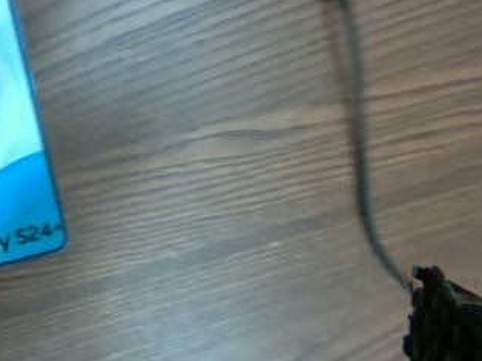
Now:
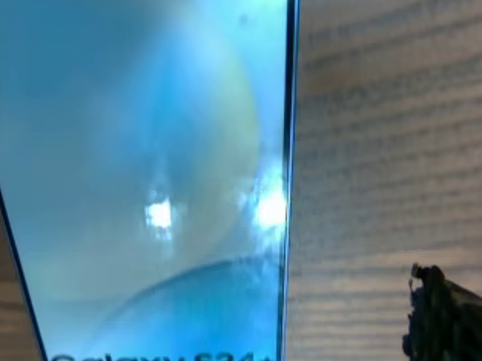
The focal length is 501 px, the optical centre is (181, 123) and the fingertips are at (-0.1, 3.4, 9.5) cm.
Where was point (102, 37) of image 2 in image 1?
out of view
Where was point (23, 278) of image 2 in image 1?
out of view
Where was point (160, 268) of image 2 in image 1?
out of view
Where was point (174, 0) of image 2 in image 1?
out of view
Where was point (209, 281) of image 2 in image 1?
[12, 174]
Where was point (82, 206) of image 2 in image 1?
out of view
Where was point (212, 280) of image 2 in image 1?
[14, 173]
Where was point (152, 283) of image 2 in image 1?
out of view
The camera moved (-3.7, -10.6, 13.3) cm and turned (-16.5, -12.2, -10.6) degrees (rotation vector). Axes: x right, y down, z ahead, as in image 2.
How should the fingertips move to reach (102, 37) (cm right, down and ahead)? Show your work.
In image 1: out of view, so can't triangulate
Depth ≈ 10.5 cm
Right of the camera = (x − centre x) × depth ÷ focal length = (102 − 181) × 10.5 ÷ 501 = -1.7 cm
Down from the camera = (y − centre y) × depth ÷ focal length = (37 − 123) × 10.5 ÷ 501 = -1.8 cm
From the fingertips = (right, down, depth) − fingertips = (-1.7, -1.8, 10.5) − (-0.1, 3.4, 9.5) = (-1.6, -5.2, 1.0) cm
Is that point where the fingertips would close? no
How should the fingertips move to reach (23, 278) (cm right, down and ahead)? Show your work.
In image 1: out of view, so can't triangulate
Depth ≈ 14.1 cm
Right of the camera = (x − centre x) × depth ÷ focal length = (23 − 181) × 14.1 ÷ 501 = -4.4 cm
Down from the camera = (y − centre y) × depth ÷ focal length = (278 − 123) × 14.1 ÷ 501 = 4.4 cm
From the fingertips = (right, down, depth) − fingertips = (-4.4, 4.4, 14.1) − (-0.1, 3.4, 9.5) = (-4.3, 1.0, 4.6) cm
Is that point where the fingertips would close? no
